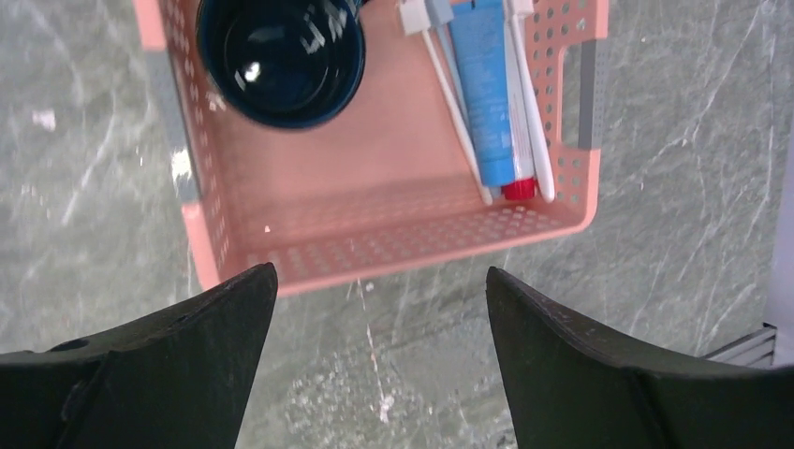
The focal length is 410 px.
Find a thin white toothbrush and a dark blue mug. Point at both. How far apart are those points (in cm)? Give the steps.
Thin white toothbrush: at (451, 107), depth ~ 33.7 cm
Dark blue mug: at (281, 56), depth ~ 28.2 cm
Gap in the image plane ~ 12.8 cm
Depth gap = 33.7 - 28.2 = 5.5 cm
Distance = sqrt(gap in the image plane**2 + depth gap**2) = sqrt(12.8**2 + 5.5**2) = 13.9 cm
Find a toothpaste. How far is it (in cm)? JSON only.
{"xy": [486, 94], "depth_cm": 32.2}
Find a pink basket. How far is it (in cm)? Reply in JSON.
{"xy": [421, 248], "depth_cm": 30.0}
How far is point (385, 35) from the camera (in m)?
0.32
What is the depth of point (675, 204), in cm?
48.0
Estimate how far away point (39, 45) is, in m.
0.25
